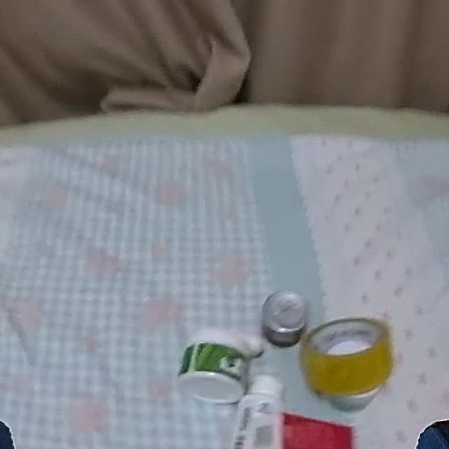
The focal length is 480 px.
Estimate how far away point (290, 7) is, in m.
0.693
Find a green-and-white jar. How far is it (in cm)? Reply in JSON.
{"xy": [214, 364], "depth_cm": 51.9}
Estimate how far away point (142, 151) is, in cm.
78.0
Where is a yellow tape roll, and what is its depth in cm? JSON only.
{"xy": [347, 364], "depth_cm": 50.4}
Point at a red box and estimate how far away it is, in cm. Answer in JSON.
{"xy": [315, 441], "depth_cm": 45.9}
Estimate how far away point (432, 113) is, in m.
0.907
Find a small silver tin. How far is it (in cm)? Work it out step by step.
Pixel: (283, 315)
Edges: (284, 291), (284, 347)
Apparent span = 347 − 291 = 56 px
Actual span ≈ 6.9 cm
Distance from the camera = focal length × actual span ÷ apparent span = 480 × 6.9 ÷ 56 = 59.1 cm
